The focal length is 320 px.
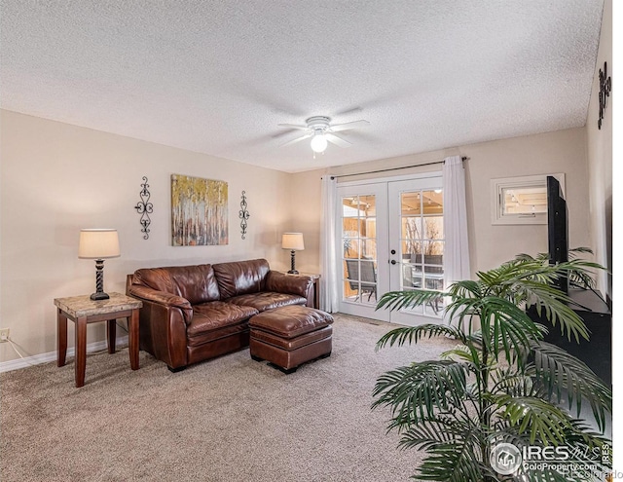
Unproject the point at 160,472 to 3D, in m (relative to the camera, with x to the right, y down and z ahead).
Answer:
(-0.84, 1.28, 1.75)

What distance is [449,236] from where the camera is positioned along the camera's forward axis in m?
4.15

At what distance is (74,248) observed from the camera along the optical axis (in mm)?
3438

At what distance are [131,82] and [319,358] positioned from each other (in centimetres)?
302

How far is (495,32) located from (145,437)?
329 centimetres

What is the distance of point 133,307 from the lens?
303 cm

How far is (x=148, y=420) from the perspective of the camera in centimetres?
225

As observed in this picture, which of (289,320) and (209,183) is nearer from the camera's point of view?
(289,320)

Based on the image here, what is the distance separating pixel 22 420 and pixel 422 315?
4.29m

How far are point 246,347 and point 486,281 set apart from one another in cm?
309

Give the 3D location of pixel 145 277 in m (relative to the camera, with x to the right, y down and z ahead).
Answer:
(-1.88, 0.41, 3.60)

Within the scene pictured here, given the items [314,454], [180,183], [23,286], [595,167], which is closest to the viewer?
[314,454]

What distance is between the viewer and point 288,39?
6.27ft

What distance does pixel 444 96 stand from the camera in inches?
106

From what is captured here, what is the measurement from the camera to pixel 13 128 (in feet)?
9.99

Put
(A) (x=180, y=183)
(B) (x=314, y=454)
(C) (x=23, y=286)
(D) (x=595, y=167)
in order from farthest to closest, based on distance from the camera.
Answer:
1. (A) (x=180, y=183)
2. (C) (x=23, y=286)
3. (D) (x=595, y=167)
4. (B) (x=314, y=454)

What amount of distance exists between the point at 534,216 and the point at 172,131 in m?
4.26

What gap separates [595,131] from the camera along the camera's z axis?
2.51 metres

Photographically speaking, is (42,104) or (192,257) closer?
(42,104)

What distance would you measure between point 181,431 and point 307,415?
2.82 feet

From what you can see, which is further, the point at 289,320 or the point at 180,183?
the point at 180,183

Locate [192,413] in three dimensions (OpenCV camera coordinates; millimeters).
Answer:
(-879, 1269, 2338)

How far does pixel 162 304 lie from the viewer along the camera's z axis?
10.2 ft
